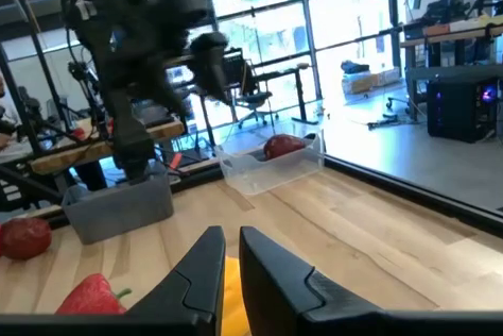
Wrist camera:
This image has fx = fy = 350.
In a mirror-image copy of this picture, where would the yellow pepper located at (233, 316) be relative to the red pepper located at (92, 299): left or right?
left

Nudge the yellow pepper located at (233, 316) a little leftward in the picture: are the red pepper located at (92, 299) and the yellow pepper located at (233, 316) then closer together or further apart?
closer together

